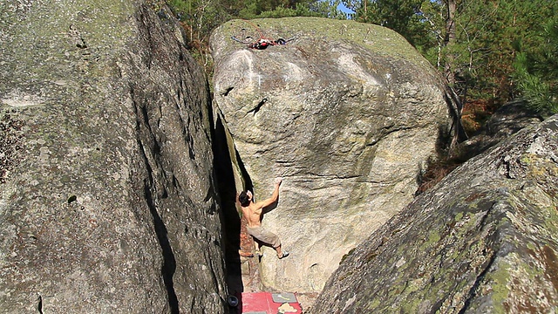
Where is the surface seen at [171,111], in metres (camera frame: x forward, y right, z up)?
(5.49, -1.34, 0.57)

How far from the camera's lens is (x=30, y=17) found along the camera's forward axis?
16.4 ft

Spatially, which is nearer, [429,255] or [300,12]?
[429,255]

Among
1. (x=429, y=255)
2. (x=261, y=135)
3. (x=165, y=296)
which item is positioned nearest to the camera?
(x=429, y=255)

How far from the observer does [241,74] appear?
20.5 feet

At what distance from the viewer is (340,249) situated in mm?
7730

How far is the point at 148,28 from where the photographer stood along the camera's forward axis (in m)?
5.87

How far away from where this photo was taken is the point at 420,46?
10.7 metres

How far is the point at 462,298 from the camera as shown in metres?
2.44

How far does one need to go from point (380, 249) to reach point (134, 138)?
2.61 metres

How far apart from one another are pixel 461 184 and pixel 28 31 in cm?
468

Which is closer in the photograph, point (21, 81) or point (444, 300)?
point (444, 300)

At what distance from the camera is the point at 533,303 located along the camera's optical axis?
2.28 m

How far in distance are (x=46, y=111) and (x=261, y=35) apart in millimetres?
4425

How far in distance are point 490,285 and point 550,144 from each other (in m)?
1.40

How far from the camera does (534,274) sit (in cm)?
238

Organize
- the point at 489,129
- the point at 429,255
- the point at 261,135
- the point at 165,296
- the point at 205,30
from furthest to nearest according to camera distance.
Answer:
the point at 205,30
the point at 489,129
the point at 261,135
the point at 165,296
the point at 429,255

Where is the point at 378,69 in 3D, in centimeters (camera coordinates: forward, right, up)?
(701, 158, 139)

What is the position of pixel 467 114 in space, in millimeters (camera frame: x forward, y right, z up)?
(12680, 5407, 1211)

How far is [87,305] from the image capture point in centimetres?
336

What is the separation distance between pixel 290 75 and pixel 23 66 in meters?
3.37

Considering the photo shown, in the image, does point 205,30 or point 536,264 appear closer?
point 536,264

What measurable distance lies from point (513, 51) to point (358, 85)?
18.2 feet
